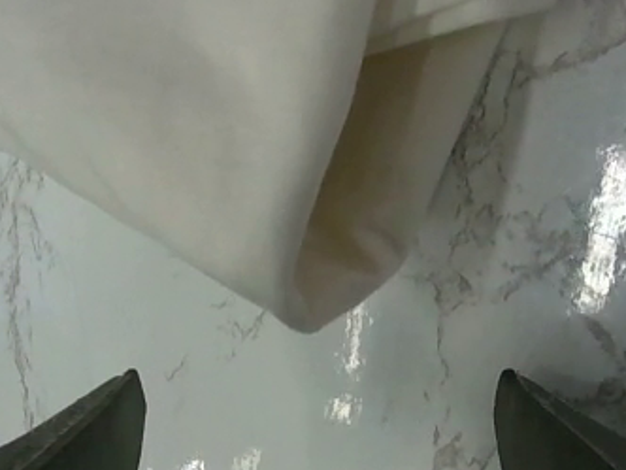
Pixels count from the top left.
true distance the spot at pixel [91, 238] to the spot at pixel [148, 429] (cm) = 7.0
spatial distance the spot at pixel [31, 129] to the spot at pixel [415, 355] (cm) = 11.3
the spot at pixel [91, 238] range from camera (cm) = 26.1
